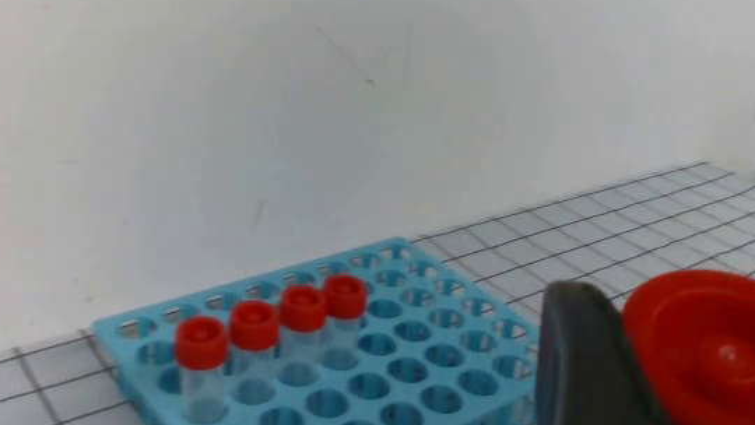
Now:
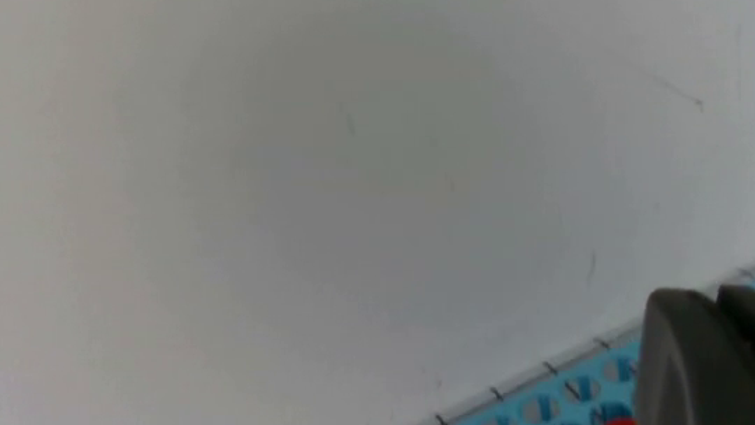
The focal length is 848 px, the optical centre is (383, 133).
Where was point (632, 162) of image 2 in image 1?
[308, 118]
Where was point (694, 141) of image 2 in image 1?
[362, 114]
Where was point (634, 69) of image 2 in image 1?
[323, 32]
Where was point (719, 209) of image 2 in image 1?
[373, 181]
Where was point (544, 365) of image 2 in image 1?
[196, 295]
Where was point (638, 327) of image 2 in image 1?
[287, 276]
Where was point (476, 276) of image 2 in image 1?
[147, 191]
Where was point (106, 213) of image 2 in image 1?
out of view
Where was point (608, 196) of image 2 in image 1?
[283, 144]
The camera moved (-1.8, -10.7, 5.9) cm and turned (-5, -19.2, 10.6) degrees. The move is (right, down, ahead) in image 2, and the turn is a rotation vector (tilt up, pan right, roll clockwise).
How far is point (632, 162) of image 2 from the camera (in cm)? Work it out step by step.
Match in image 1: (308, 118)
Lens distortion: small
Without the rotation = (308, 118) rotated by (5, 19.2, -10.6) degrees = (587, 30)
Disparity in y = 30 - 162 = -132 px
Pixels from centre = 30 - 133 = -103 px
Depth = (focal length * move down - pixels from centre * move ahead) / disparity = (848 * (-10.7) - (-103) * 5.9) / (-132) = (-9073.6 - (-607.7)) / (-132) = -8465.9 / (-132) = 64.1 cm
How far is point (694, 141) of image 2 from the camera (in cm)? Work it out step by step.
Match in image 1: (362, 114)
Lens distortion: small
Without the rotation = (362, 114) rotated by (5, 19.2, -10.6) degrees = (644, 14)
Disparity in y = 14 - 141 = -127 px
Pixels from centre = 14 - 133 = -119 px
Depth = (focal length * move down - pixels from centre * move ahead) / disparity = (848 * (-10.7) - (-119) * 5.9) / (-127) = (-9073.6 - (-702.1)) / (-127) = -8371.5 / (-127) = 65.9 cm
